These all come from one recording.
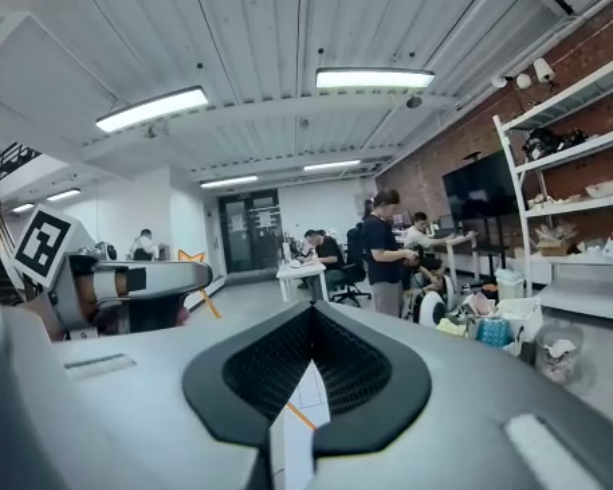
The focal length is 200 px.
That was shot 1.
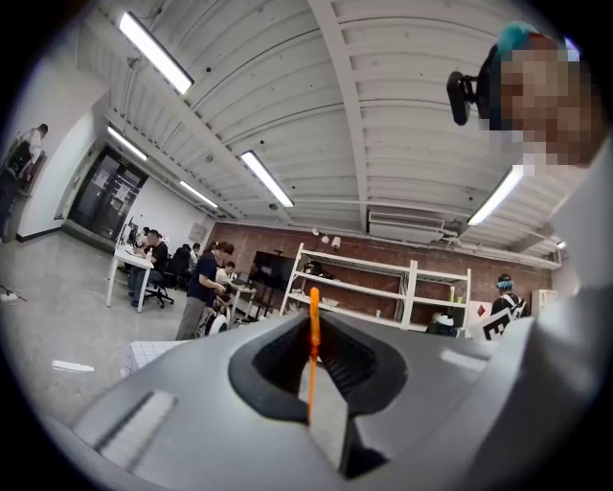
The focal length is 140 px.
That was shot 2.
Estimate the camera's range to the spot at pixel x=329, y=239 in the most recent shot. The spot at pixel x=329, y=239 in the most recent shot sits about 3.39 meters away.
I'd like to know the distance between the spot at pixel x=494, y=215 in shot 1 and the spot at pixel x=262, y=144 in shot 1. My estimate is 3.76 meters.
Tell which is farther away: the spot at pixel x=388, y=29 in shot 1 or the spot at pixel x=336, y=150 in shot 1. The spot at pixel x=336, y=150 in shot 1 is the more distant one.
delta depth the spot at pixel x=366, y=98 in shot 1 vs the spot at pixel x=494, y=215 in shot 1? Around 0.31 meters deeper.
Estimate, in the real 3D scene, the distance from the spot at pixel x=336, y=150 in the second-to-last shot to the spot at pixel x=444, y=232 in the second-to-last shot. Somewhere around 2.84 meters.
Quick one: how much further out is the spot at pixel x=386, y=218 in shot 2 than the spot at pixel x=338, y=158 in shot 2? The spot at pixel x=386, y=218 in shot 2 sits 0.59 meters further back.
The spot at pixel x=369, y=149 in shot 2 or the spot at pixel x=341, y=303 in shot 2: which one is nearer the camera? Going with the spot at pixel x=369, y=149 in shot 2.
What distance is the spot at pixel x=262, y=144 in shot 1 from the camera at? Estimated at 3.38 meters.
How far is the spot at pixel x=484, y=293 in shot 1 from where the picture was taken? Close to 1.90 meters.
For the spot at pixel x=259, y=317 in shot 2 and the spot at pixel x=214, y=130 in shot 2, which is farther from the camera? The spot at pixel x=259, y=317 in shot 2 lies farther out.
